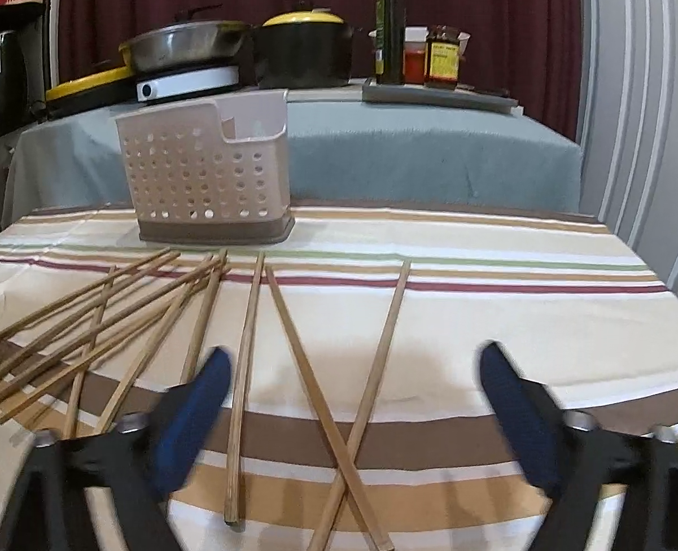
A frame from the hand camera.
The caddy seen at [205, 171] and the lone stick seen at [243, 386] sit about twenty-one centimetres from each other.
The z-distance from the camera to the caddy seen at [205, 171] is thirty-one centimetres.
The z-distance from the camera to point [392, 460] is fifteen centimetres.
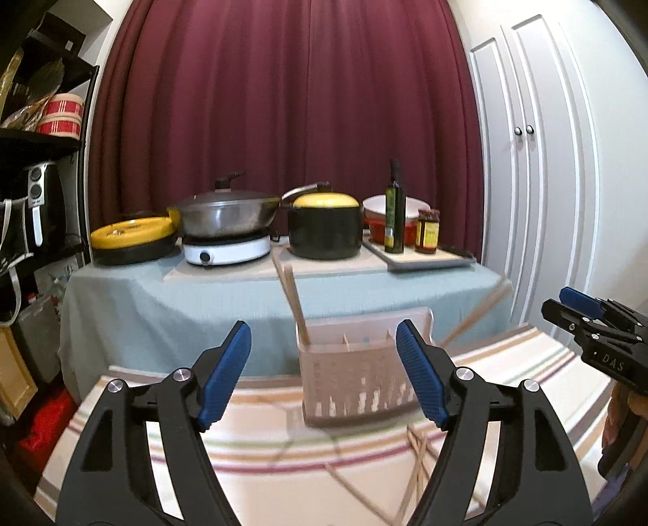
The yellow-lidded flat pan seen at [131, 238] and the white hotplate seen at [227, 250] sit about twenty-seven centimetres from each other.
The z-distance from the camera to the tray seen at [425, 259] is sixty-three centimetres.
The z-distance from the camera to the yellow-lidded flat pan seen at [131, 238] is forty-nine centimetres.
